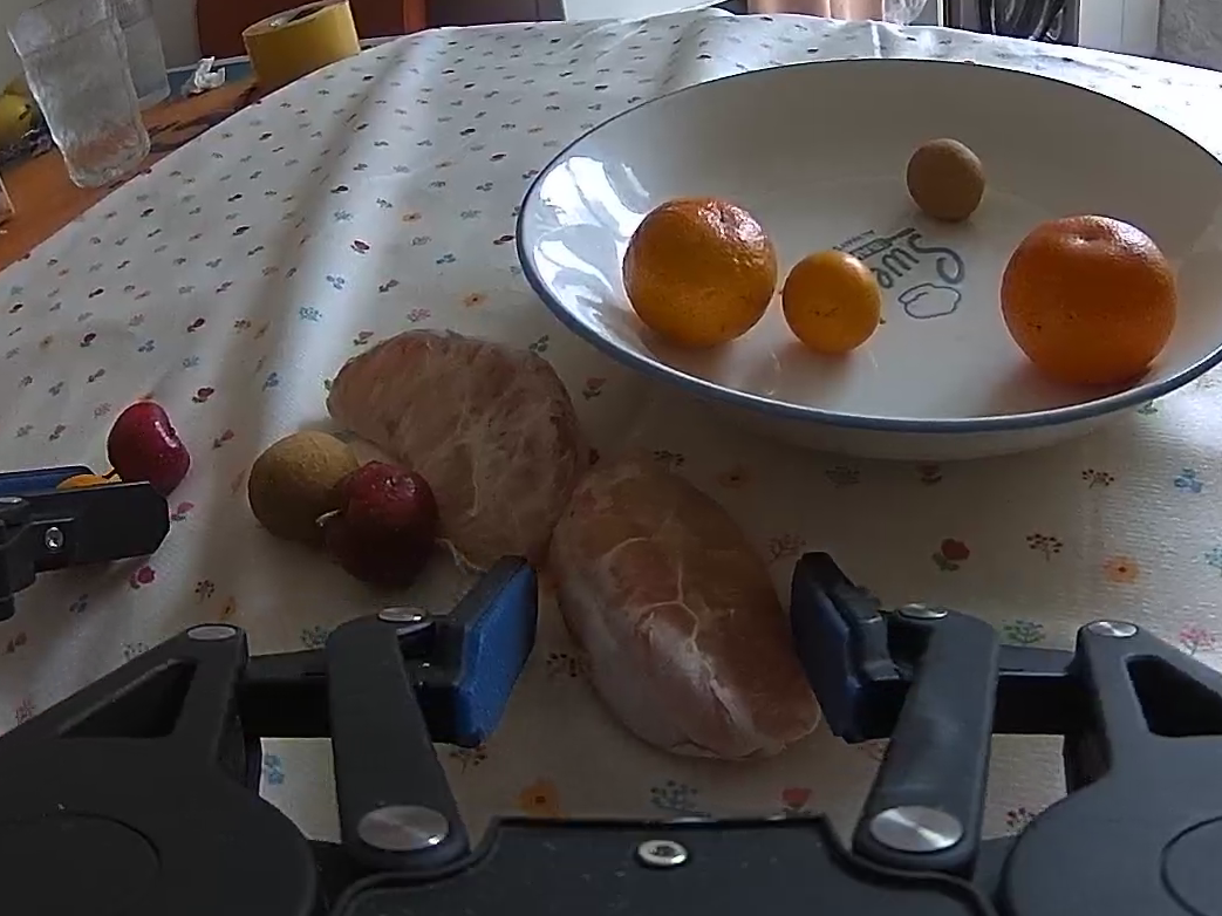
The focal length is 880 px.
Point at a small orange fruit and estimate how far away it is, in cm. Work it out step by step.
Pixel: (832, 299)
Edges: (794, 265), (868, 339)
Size in pixels = √((868 - 794)² + (339 - 265)²) = 105 px
Actual size ≈ 2.6 cm
Distance = focal length · actual size / size in pixels = 880 · 2.6 / 105 = 21.8 cm
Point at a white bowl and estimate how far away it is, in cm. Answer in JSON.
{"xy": [753, 143], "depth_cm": 29.9}
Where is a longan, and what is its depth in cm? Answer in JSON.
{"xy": [943, 178], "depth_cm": 26.3}
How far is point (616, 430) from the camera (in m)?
0.216
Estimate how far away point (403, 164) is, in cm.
37.8
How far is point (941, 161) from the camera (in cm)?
26.1
